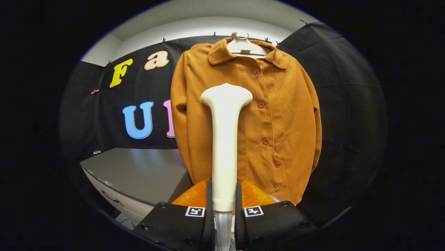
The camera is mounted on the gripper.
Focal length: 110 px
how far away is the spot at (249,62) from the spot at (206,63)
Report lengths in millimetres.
116
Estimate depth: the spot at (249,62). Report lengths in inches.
9.7
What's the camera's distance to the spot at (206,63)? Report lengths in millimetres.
260
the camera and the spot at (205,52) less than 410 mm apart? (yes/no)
yes
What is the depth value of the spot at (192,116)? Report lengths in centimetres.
25.6
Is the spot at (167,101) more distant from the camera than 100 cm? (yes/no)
no
